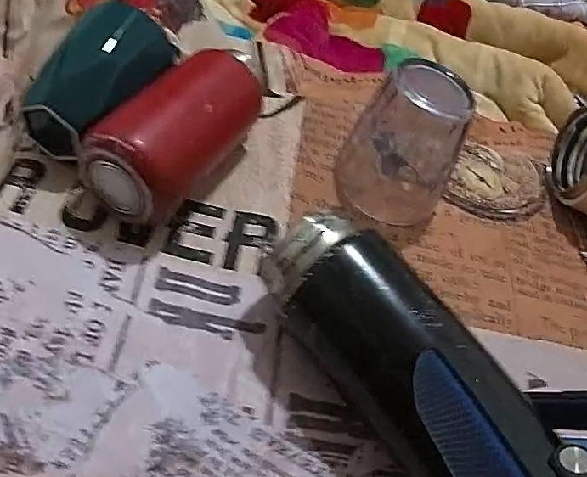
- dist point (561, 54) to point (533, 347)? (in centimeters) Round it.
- 57 cm.
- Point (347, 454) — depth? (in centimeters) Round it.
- 22 cm.
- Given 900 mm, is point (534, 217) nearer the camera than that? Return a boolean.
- True
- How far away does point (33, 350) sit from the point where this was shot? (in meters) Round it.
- 0.21 m.
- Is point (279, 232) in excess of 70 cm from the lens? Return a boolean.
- False
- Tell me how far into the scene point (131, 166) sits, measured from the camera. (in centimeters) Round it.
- 23 cm.
